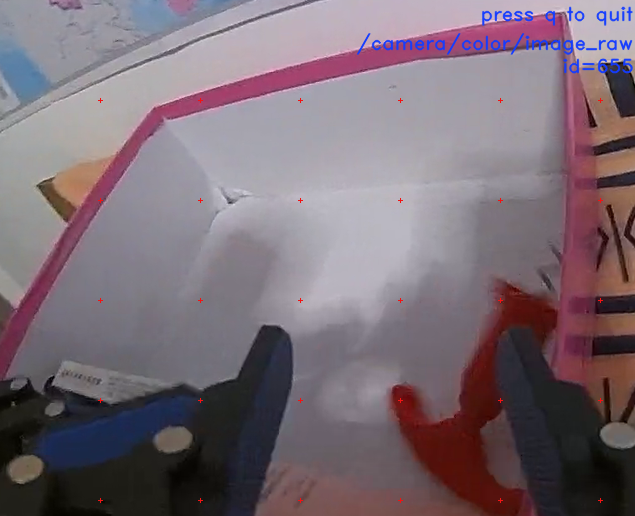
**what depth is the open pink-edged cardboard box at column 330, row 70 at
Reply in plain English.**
Somewhere near 28 cm.

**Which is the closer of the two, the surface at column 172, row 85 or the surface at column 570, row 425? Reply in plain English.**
The surface at column 570, row 425 is closer.

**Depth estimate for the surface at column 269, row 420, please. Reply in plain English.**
I'd say 10 cm.

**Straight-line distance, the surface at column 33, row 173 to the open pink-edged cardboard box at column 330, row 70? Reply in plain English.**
Somewhere around 60 cm.

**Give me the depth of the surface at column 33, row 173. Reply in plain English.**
I'd estimate 69 cm.

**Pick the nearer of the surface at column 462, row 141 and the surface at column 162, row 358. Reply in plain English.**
The surface at column 462, row 141 is nearer the lens.

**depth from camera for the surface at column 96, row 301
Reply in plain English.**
Approximately 32 cm.

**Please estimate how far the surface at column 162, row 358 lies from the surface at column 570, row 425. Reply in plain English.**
That's roughly 32 cm.

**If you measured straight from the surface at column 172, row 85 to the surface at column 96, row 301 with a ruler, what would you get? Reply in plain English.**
About 20 cm.

